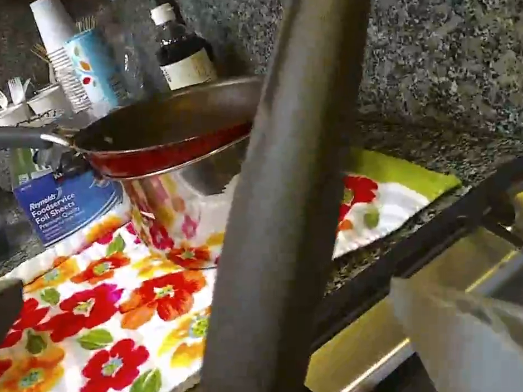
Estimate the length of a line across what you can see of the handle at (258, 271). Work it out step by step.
Actual span ≈ 1.6 cm
Opposite edges: (221, 264), (323, 285)
Apparent span = sqrt((323 - 221)^2 + (285 - 264)^2) = 104 px
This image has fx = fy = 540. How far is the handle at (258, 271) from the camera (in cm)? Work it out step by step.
Distance = focal length * actual span / apparent span = 540 * 1.6 / 104 = 8.3 cm
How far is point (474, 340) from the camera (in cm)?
8.3
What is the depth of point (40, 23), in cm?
113.3
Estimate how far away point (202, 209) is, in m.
0.434
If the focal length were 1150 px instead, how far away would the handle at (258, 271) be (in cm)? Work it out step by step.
Distance = focal length * actual span / apparent span = 1150 * 1.6 / 104 = 17.7 cm
